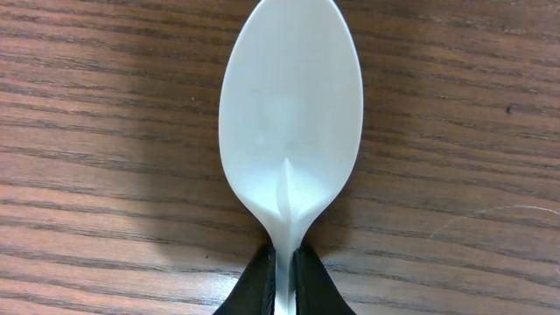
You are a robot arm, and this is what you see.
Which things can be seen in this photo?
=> White spoon, black gripper tips, wooden surface
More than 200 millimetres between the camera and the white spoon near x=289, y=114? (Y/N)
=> N.
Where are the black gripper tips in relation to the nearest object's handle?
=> They are on either side of the handle of the white spoon.
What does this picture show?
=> A close-up view from above shows a white spoon on a dark brown wood-grain surface, with two black gripper tips around its handle.
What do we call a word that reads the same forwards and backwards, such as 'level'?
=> A word that reads the same in both directions is called a palindrome.
